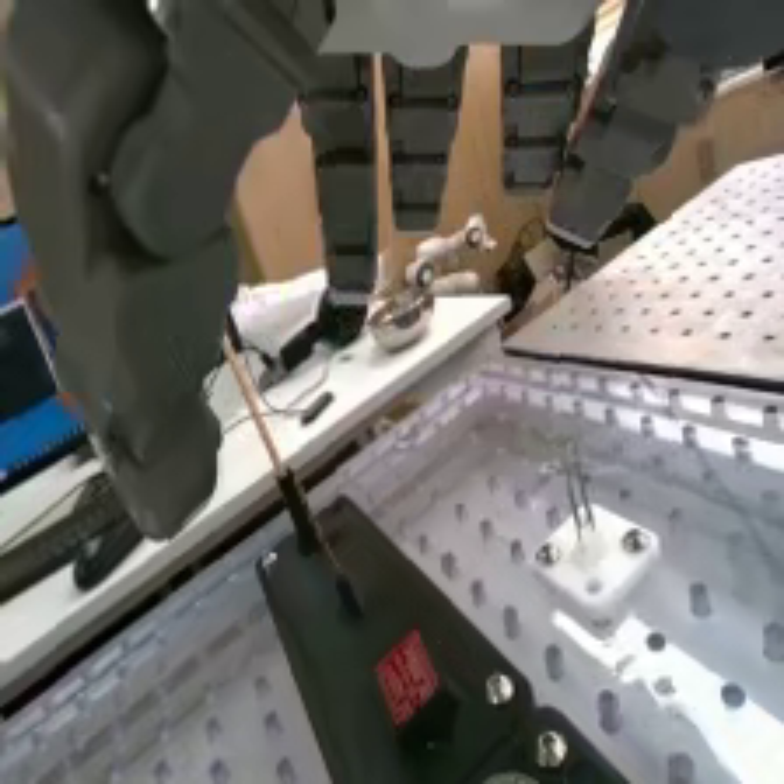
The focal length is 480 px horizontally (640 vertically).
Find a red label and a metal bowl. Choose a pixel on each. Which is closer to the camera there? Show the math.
Red label: at (407, 677), depth: about 16.9 cm
Metal bowl: at (400, 320), depth: about 80.0 cm
Compare the depths: 16.9 < 80.0
Closer to the camera: red label
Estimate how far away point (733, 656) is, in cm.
15.2
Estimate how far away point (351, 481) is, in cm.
36.3
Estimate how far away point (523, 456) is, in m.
0.294
